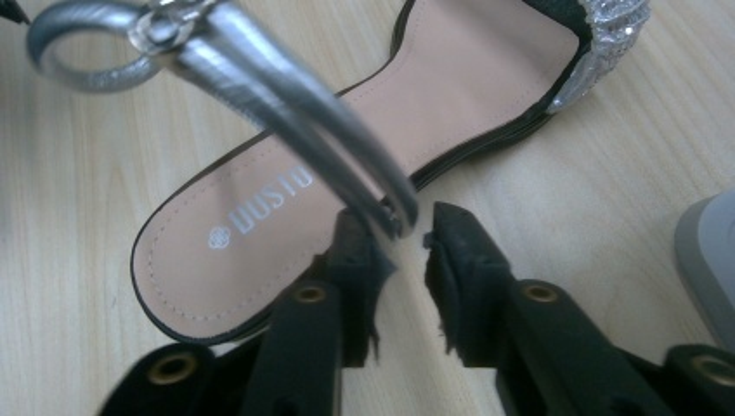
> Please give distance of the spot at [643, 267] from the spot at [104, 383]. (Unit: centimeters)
About 23.1 centimeters
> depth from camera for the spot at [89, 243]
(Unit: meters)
About 0.187 meters
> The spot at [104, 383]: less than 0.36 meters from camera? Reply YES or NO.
YES
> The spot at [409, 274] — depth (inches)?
About 6.2 inches
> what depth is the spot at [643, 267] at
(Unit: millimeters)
About 142 millimeters
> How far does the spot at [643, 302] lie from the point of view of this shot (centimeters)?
About 13.9 centimeters
